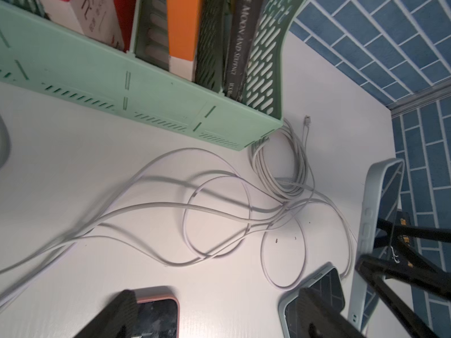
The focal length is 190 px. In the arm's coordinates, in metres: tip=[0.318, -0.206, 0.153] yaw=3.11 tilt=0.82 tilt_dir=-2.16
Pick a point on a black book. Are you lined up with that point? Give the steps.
Black book: pixel (244, 19)
Where the gripper would land if it went straight down: (155, 253)
Gap right in the image: about 0.008 m
Gap up in the image: about 0.138 m
Image right, in the arm's axes = (cos(yaw), sin(yaw)) = (cos(3.11), sin(3.11)) = (-1.000, 0.032)
Image up, in the arm's axes = (-sin(yaw), cos(yaw)) = (-0.032, -1.000)
Move = gap right * image right + gap up * image up = 0.008 * (-1.000, 0.032) + 0.138 * (-0.032, -1.000) = (-0.012, -0.138) m
Target = tip + move = (0.318, -0.206) + (-0.012, -0.138) = (0.306, -0.344) m
Distance to move = sqrt((-0.012)^2 + (-0.138)^2) = 0.139 m
Lined up (within 0.02 m)? 0.139 >= 0.02, so no
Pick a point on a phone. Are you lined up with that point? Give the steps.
Phone: pixel (324, 281)
Where the gripper would land if it went straight down: (155, 253)
Gap right in the image: about 0.282 m
Gap up in the image: about -0.061 m
Image right, in the arm's axes = (cos(yaw), sin(yaw)) = (cos(3.11), sin(3.11)) = (-1.000, 0.032)
Image up, in the arm's axes = (-sin(yaw), cos(yaw)) = (-0.032, -1.000)
Move = gap right * image right + gap up * image up = 0.282 * (-1.000, 0.032) + (-0.061) * (-0.032, -1.000) = (-0.280, 0.070) m
Target = tip + move = (0.318, -0.206) + (-0.280, 0.070) = (0.038, -0.136) m
Distance to move = sqrt((-0.280)^2 + 0.070^2) = 0.289 m
Lined up (within 0.02 m)? 0.289 >= 0.02, so no
